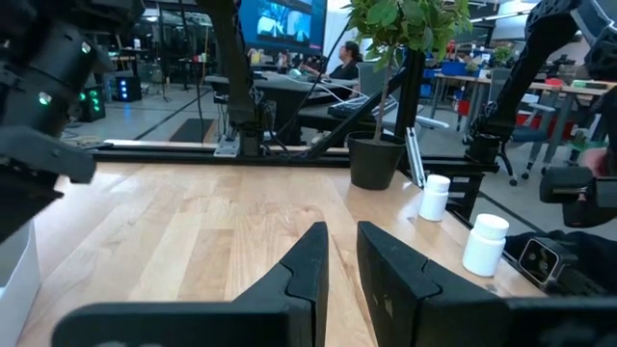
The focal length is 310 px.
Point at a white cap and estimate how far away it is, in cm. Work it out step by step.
Pixel: (492, 226)
Edges: (487, 238), (494, 216)
Apparent span = √((494 - 487)² + (238 - 216)²) = 23 px
True span ≈ 2.9 cm
Depth = focal length × true span / apparent span = 310 × 2.9 / 23 = 39.1 cm
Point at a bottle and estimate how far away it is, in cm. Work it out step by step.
Pixel: (485, 246)
Edges: (475, 274), (495, 216)
Apparent span = √((495 - 475)² + (274 - 216)²) = 61 px
True span ≈ 8.0 cm
Depth = focal length × true span / apparent span = 310 × 8.0 / 61 = 40.7 cm
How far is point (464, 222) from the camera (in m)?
0.537
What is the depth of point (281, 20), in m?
1.297
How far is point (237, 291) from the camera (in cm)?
34.1
